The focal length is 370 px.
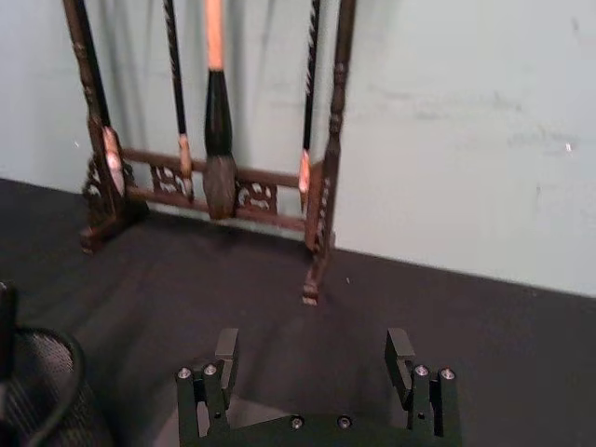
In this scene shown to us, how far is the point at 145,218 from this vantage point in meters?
0.472

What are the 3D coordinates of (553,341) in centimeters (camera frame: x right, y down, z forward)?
(22.3, 10.2, 31.5)

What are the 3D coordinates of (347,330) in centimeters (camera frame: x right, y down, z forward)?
(4.6, 9.3, 32.2)

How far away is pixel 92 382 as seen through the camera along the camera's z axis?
270 mm

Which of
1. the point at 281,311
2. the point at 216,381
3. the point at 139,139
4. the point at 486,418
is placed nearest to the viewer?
the point at 216,381

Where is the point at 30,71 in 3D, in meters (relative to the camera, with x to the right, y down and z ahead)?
(-0.334, -0.192, 0.457)

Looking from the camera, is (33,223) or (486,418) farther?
(33,223)

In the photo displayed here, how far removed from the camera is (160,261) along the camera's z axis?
0.400m

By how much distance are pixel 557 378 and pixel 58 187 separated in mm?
637

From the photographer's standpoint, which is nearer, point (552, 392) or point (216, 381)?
point (216, 381)

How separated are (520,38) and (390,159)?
140 mm

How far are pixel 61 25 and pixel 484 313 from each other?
54.5cm

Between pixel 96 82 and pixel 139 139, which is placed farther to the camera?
pixel 139 139

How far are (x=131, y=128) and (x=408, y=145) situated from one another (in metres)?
0.324

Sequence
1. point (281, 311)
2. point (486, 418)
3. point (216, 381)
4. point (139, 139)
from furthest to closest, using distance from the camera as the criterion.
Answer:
point (139, 139), point (281, 311), point (486, 418), point (216, 381)

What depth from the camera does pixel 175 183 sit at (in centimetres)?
39.1

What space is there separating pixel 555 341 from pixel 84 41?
0.495 meters

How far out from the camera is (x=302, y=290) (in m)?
0.366

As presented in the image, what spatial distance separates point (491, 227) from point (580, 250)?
0.082m

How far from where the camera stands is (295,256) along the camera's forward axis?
41.4 centimetres

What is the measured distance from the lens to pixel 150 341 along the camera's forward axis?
0.305m

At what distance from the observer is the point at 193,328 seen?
31.8 centimetres

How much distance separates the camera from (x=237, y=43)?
35.3 centimetres
